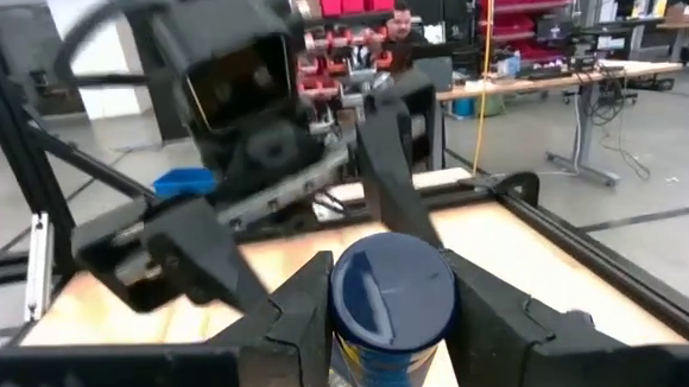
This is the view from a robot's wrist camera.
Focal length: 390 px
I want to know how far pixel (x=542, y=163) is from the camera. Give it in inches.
roughly 126.3 in
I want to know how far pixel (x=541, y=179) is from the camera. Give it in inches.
roughly 116.0 in
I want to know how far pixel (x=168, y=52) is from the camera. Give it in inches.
roughly 6.2 in
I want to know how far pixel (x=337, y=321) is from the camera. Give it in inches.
roughly 3.2 in
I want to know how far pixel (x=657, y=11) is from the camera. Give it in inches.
roughly 184.6 in
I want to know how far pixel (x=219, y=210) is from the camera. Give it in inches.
roughly 7.1 in
